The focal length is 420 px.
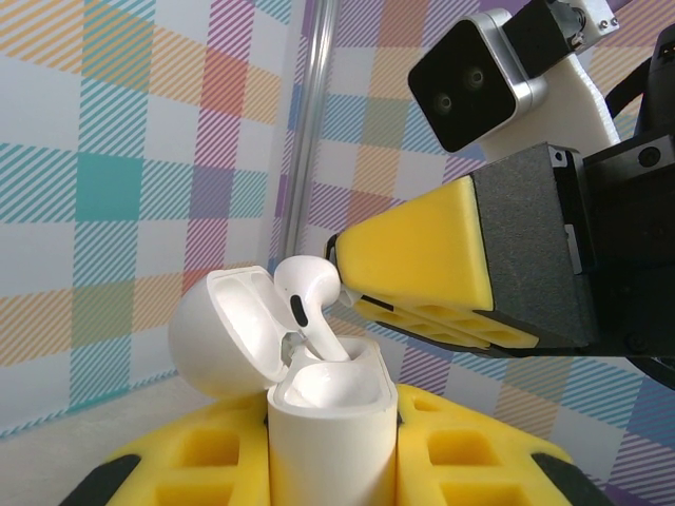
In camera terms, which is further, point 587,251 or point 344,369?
point 587,251

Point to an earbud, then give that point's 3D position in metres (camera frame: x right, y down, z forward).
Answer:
(308,300), at (-0.005, 0.010, 0.090)

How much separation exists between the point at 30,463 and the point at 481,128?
56.8 cm

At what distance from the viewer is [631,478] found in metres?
0.60

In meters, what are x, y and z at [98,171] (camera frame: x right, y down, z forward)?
(-0.301, -0.108, 0.532)

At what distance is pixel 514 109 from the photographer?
0.15 metres

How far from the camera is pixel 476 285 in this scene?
9.6 centimetres

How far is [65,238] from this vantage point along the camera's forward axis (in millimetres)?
518

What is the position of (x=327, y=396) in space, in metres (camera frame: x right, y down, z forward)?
(-0.001, 0.025, 0.071)

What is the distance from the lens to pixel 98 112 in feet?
1.69

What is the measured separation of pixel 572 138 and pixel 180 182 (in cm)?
59.2

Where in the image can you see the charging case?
(329, 406)

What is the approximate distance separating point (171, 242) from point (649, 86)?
0.62 meters

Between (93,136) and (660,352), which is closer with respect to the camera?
(660,352)

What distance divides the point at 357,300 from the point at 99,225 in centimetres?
53.7

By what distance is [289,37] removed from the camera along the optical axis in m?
0.76

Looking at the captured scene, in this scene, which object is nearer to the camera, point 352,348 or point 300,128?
point 352,348

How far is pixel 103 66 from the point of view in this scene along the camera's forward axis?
0.51m

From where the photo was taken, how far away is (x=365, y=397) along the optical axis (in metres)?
0.07
